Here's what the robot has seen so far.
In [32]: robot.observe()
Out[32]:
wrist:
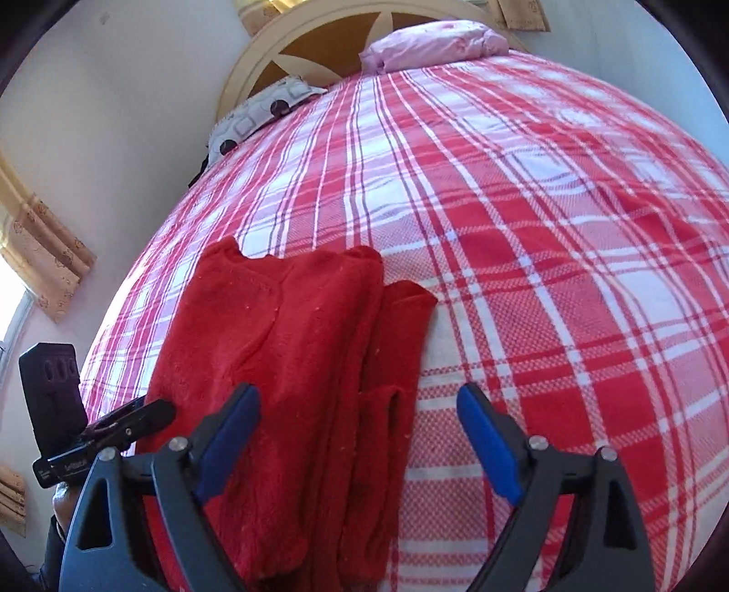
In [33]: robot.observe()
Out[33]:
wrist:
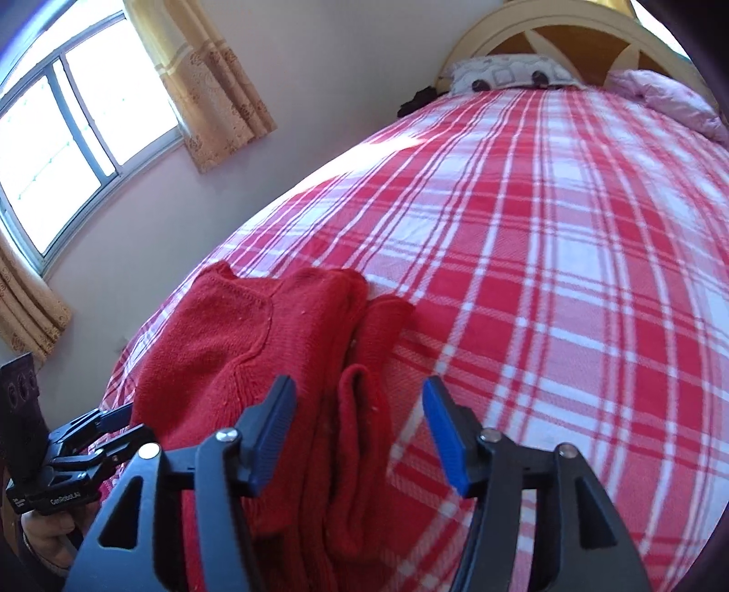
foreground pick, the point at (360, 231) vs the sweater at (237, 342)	the sweater at (237, 342)
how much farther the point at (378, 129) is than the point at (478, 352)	150.8 centimeters
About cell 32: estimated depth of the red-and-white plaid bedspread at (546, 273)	14.8 centimeters
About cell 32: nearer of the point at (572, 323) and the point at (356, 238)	the point at (572, 323)
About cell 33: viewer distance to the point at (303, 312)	17.8 centimeters
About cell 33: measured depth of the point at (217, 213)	114.6 centimeters
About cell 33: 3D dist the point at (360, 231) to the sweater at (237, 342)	19.2 centimeters
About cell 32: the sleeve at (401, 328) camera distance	15.6 centimeters
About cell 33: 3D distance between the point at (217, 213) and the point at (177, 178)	26.9 centimeters
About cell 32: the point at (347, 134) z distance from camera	43.9 centimeters
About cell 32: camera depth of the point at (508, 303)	14.9 centimeters
